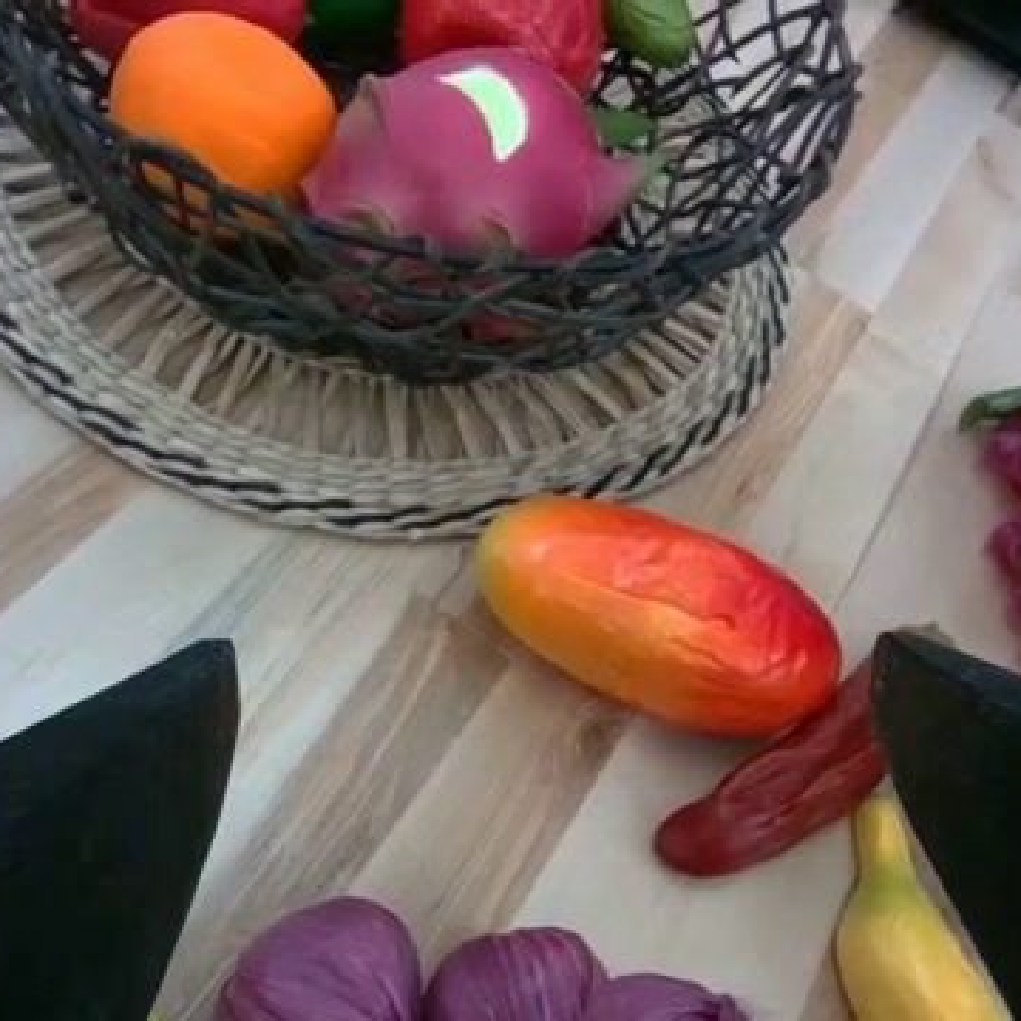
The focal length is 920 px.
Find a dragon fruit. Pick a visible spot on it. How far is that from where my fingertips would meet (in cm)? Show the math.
Where the fingertips would meet: at (556, 681), depth ~ 11.0 cm
Dragon fruit: at (466, 165), depth ~ 27.3 cm
Forward = object depth - fingertip depth = 27.3 - 11.0 = 16.3 cm
Right of the fingertips ~ -1.2 cm
Down from the fingertips ~ -12.5 cm
Total distance = sqrt(forward**2 + right**2 + down**2) = sqrt(16.3**2 + (-1.2)**2 + (-12.5)**2) = 20.6 cm
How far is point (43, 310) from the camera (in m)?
0.323
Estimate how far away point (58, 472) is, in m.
0.299
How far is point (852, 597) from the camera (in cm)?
35.4
